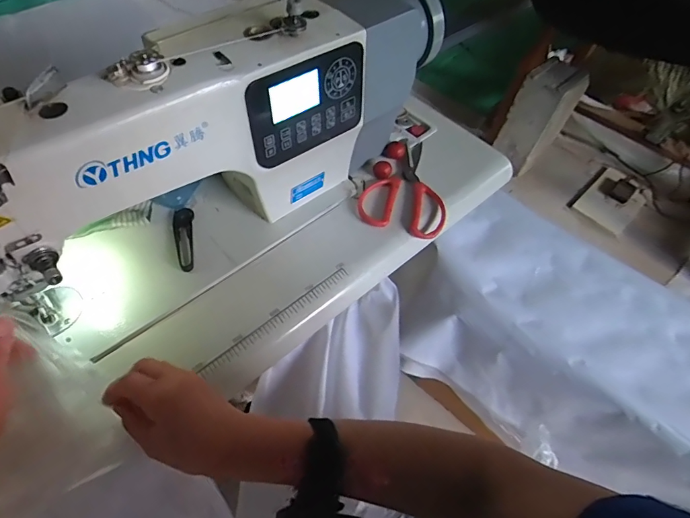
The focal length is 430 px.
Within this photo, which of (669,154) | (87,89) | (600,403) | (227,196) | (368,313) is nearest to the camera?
(87,89)

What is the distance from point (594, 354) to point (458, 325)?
8.60 inches

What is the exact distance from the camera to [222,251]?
0.539 metres

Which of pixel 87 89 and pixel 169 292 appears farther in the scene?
pixel 169 292

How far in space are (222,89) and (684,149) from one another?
5.424 feet

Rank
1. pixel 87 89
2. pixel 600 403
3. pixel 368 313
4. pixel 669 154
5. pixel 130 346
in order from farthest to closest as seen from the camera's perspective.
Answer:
pixel 669 154
pixel 600 403
pixel 368 313
pixel 130 346
pixel 87 89

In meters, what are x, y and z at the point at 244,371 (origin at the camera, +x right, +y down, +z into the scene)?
(-0.110, 0.122, 0.465)

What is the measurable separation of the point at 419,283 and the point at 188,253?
1.691ft

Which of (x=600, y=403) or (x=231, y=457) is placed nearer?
(x=231, y=457)

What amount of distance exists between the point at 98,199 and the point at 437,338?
2.345ft

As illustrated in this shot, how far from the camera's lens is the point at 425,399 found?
1.232 m

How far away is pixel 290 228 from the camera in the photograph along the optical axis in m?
0.575

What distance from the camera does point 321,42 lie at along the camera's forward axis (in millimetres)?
427

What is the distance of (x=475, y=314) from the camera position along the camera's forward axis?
0.806 meters

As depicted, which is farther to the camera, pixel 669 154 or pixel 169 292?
pixel 669 154

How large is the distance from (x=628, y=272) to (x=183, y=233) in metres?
0.789

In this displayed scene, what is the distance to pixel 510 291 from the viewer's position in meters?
0.814

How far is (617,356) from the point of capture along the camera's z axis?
0.745 m

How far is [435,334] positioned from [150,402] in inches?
25.59

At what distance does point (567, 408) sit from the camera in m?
0.800

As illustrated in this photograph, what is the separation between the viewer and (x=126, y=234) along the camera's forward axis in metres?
0.527

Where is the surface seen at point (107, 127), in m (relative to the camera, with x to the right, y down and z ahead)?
(-0.197, -0.109, 0.337)

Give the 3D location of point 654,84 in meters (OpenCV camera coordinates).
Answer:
(1.128, -0.642, 1.616)
